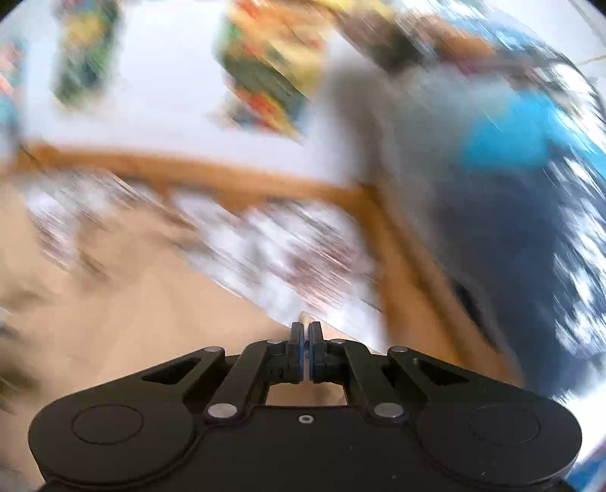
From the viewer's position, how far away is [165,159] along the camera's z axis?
64.4cm

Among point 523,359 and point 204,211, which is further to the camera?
point 204,211

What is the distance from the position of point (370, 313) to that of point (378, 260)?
12.6cm

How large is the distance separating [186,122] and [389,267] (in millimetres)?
634

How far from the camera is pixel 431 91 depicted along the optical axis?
0.985 ft

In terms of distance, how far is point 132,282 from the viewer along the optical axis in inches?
20.01

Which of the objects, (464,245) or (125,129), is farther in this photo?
(125,129)

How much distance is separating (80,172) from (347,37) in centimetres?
78.0

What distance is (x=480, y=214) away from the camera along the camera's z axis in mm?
236

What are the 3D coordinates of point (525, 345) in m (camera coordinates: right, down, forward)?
(0.180, 0.070, 0.174)

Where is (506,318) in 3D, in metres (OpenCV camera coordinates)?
(0.173, 0.050, 0.197)

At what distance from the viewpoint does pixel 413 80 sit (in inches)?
13.01

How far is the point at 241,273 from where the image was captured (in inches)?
22.10

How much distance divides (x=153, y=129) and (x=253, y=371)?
819 mm

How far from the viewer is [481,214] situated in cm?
23.5

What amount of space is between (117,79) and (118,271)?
560 mm

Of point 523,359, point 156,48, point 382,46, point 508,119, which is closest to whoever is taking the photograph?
point 523,359

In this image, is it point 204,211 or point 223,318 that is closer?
point 223,318

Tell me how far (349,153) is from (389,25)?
1.306 feet

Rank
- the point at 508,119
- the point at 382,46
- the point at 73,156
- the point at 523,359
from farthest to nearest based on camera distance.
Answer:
the point at 73,156 → the point at 382,46 → the point at 508,119 → the point at 523,359

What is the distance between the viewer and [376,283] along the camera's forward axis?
53.8 cm

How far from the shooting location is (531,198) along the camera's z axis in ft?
0.603

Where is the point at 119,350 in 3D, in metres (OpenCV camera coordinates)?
(-0.332, 0.160, 0.406)
